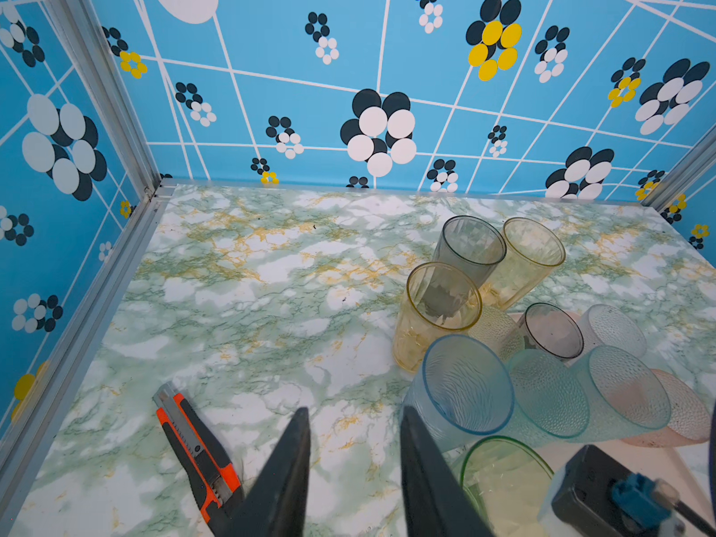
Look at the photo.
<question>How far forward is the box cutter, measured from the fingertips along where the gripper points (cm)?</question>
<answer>13.0</answer>
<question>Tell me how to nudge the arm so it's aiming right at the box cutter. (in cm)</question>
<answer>left 15.6, down 23.2</answer>
